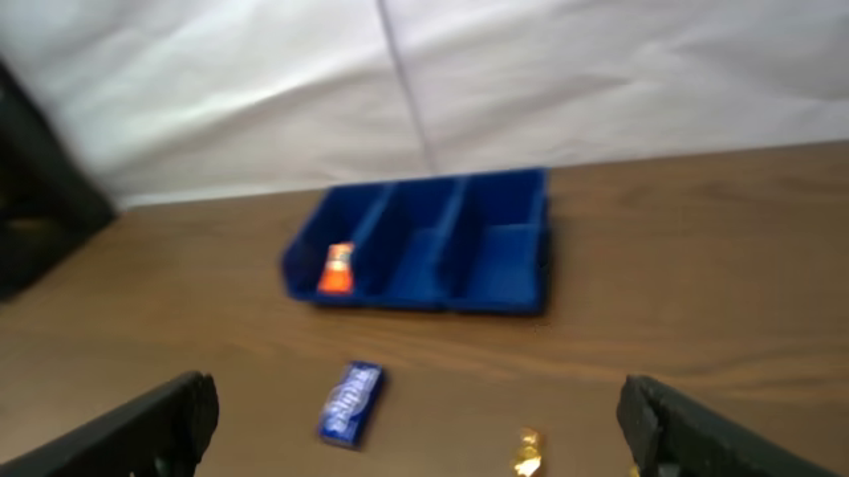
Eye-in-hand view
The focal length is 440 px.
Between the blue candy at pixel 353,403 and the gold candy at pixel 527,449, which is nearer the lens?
The gold candy is closer.
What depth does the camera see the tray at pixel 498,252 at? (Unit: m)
Looks like 0.520 meters.
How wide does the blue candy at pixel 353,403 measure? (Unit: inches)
1.7 inches or so.
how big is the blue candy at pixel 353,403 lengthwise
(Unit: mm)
Maybe 77 millimeters.
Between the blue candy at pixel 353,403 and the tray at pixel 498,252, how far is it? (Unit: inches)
Best guess: 9.4 inches.
